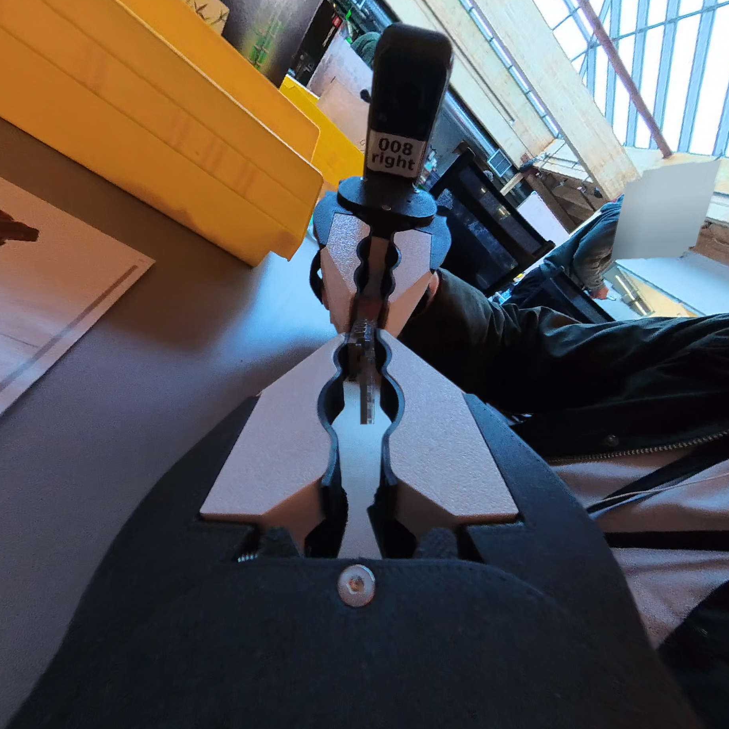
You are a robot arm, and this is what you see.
Quick one: depth of the spot at pixel 448,254?
Answer: Maybe 1.21 m.
Determine the distance from the thin studded plate at 367,390 to the spot at pixel 448,254.
Answer: Around 1.19 m, point to point.
Compute the depth of the spot at pixel 554,511 in camera coordinates.
Answer: The spot at pixel 554,511 sits about 0.06 m away.
The spot at pixel 677,524: less than 0.6 m from camera?
Answer: Yes
Which one is closer to the lens, the spot at pixel 637,567 or the thin studded plate at 367,390, in this image?
Answer: the thin studded plate at 367,390
